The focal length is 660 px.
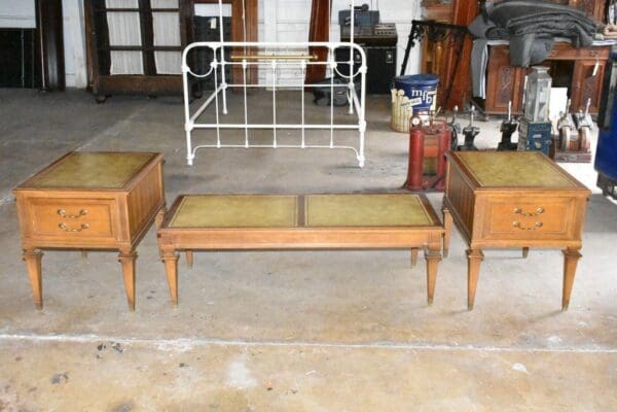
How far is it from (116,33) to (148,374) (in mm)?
6584

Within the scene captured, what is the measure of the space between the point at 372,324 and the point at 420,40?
6.66 m

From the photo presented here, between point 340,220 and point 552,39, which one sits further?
point 552,39

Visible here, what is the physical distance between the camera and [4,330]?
2.91 metres

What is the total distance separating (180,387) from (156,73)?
652cm

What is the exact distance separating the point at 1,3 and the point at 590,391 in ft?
30.6

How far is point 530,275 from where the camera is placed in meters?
3.46

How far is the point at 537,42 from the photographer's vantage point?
6848mm

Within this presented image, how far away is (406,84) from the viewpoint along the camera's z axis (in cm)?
654

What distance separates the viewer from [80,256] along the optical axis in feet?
12.1

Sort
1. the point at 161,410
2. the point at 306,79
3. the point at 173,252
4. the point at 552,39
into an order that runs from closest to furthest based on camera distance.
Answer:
the point at 161,410 → the point at 173,252 → the point at 552,39 → the point at 306,79

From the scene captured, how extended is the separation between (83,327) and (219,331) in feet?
2.02

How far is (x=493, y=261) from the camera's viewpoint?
12.0ft

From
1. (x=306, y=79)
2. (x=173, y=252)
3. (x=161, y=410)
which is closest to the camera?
(x=161, y=410)

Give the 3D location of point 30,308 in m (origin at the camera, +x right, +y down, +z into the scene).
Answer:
(-1.32, 0.49, 3.11)

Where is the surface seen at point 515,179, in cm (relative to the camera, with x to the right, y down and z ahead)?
(94, -12, 298)

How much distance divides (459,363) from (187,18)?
6.65 meters

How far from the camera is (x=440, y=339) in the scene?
283 cm

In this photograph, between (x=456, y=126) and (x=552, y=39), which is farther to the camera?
(x=552, y=39)

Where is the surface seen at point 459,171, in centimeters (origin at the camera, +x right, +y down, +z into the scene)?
(74, -17, 323)

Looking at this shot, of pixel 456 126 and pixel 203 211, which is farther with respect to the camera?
pixel 456 126

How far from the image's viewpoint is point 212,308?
123 inches

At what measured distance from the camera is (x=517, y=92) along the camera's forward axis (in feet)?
24.0
